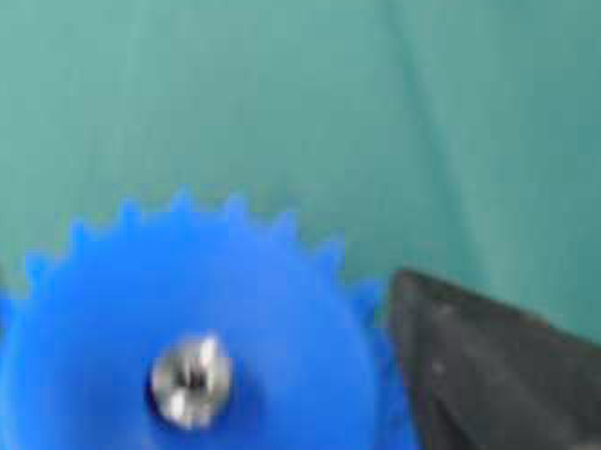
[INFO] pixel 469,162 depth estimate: 247 mm.
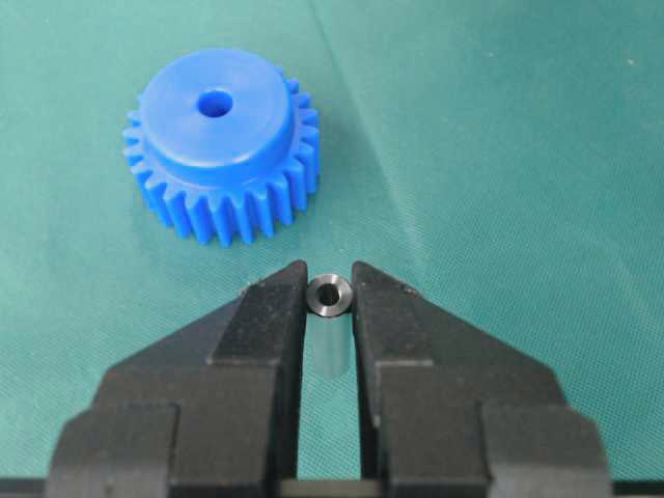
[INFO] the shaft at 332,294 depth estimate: 162 mm.
